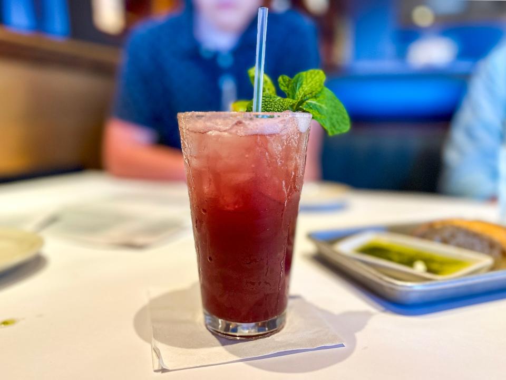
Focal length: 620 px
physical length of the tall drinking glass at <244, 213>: 5.9 inches
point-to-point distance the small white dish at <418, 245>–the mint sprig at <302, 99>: 8.4 inches
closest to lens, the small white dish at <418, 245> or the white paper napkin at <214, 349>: the white paper napkin
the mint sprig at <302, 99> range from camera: 16.5 inches
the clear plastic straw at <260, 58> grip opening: 0.2 inches
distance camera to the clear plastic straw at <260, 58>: 15.8 inches
